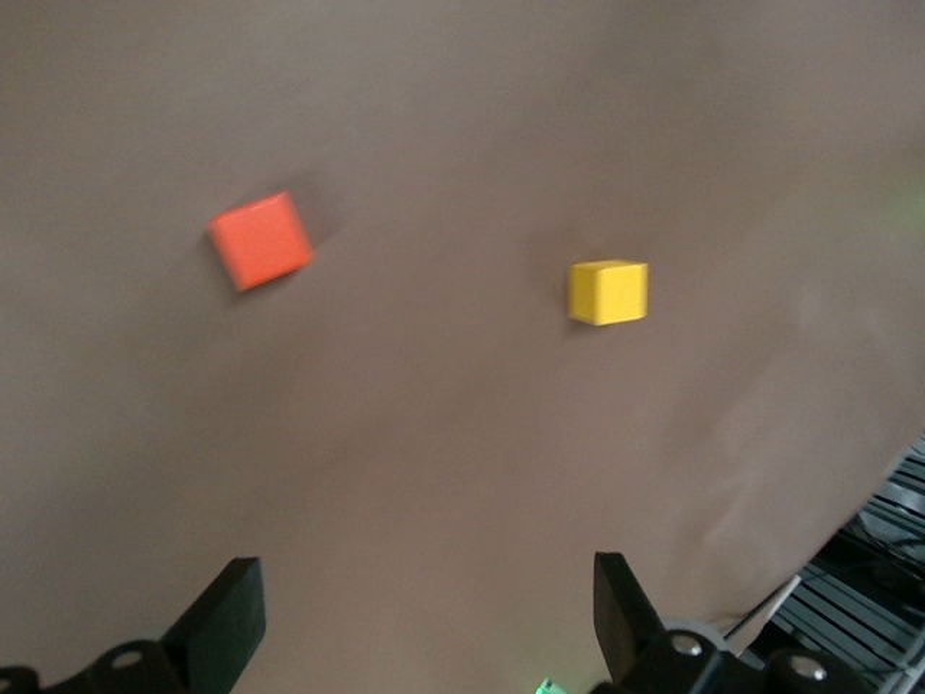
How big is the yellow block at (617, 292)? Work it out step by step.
Real size ≈ 6.9 cm
Endpoints: (570, 292), (646, 292)
Size in pixels = 646 - 570 = 76 px
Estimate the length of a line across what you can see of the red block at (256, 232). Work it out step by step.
Real size ≈ 5.1 cm
Endpoints: (245, 205), (275, 277)
Size in pixels = √((275 - 245)² + (277 - 205)²) = 78 px
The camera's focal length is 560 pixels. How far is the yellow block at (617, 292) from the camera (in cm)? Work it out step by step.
Depth = focal length × real size / size in pixels = 560 × 6.9 / 76 = 50.8 cm
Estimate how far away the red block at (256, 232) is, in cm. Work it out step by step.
Depth = focal length × real size / size in pixels = 560 × 5.1 / 78 = 36.6 cm
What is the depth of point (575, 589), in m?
0.62
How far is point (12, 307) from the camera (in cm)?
37.1
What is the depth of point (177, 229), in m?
0.40
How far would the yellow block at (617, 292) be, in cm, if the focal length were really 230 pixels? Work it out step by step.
Depth = focal length × real size / size in pixels = 230 × 6.9 / 76 = 20.9 cm
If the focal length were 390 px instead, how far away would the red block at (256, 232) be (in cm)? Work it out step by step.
Depth = focal length × real size / size in pixels = 390 × 5.1 / 78 = 25.5 cm
